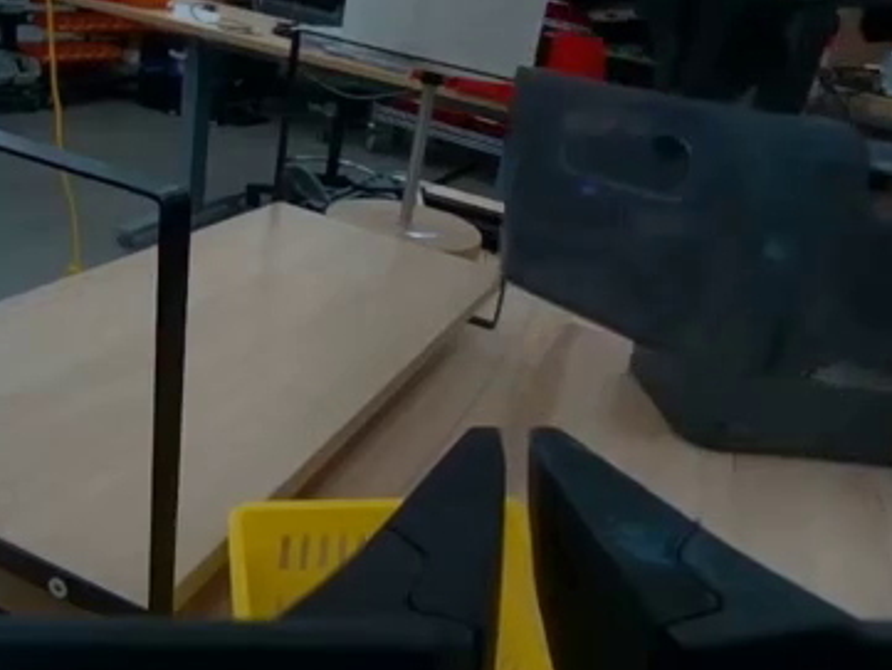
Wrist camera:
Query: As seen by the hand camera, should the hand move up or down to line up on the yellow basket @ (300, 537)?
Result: Move down in the image.
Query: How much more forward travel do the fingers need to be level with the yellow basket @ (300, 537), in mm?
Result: Around 155 mm to go.
